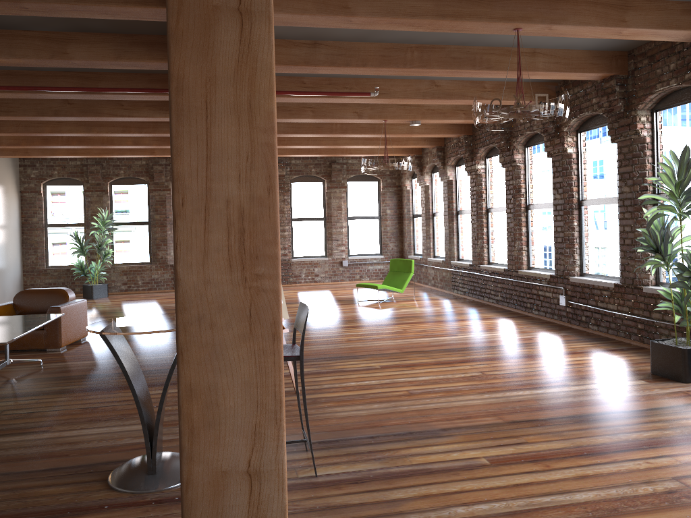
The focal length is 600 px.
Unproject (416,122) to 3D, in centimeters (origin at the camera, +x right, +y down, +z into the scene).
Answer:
(112, -173, 949)

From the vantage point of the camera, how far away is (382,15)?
4778mm

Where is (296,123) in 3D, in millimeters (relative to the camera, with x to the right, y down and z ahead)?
(-862, -1908, 10528)

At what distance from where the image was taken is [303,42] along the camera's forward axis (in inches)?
241

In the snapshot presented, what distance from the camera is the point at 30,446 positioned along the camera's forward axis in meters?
4.13

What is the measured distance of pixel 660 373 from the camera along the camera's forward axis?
18.0 feet

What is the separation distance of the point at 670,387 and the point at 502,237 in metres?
5.56

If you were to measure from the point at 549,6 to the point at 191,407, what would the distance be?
4.70 metres

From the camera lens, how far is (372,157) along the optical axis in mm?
9110

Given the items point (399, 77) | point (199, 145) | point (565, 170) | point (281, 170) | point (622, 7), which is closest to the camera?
point (199, 145)

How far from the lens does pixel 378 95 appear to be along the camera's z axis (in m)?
7.80

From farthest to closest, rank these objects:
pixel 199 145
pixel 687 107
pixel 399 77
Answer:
pixel 399 77
pixel 687 107
pixel 199 145

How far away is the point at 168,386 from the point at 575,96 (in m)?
6.61

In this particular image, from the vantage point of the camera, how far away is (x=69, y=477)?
358cm

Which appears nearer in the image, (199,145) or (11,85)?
(199,145)

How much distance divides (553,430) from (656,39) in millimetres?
3760

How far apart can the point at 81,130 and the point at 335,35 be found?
5.71 metres

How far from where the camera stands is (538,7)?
5.05 meters

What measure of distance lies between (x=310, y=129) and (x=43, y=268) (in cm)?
799

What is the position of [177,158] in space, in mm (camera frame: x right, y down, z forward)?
(-460, -200, 1632)

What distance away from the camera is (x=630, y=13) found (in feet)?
17.1

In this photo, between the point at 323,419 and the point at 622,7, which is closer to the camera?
the point at 323,419
